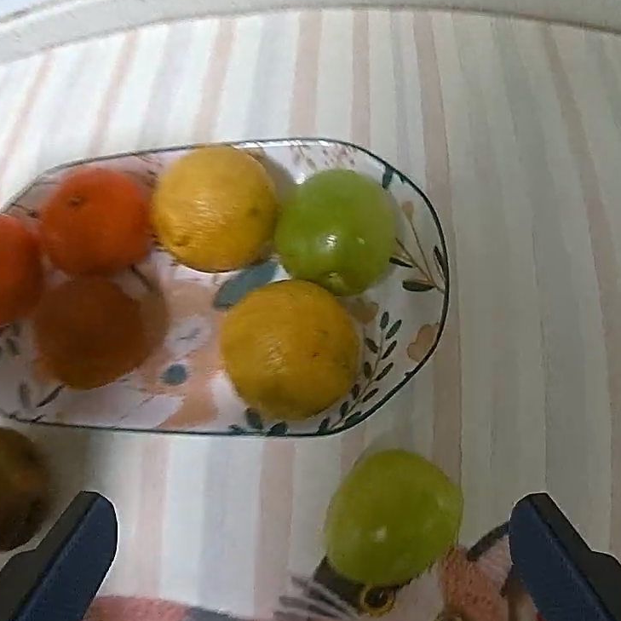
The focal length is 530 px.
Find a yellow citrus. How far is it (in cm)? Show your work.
Location: (288, 341)
Endpoints: (260, 287), (321, 410)
Span in the image = sqrt((321 - 260)^2 + (410 - 287)^2) = 137 px
Actual span ≈ 5.6 cm
Depth = focal length * actual span / span in the image = 530 * 5.6 / 137 = 21.7 cm
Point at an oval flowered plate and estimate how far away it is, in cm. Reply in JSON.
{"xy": [179, 391], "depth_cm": 25.6}
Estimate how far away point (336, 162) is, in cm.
26.9
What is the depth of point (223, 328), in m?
0.221
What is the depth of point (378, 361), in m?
0.246
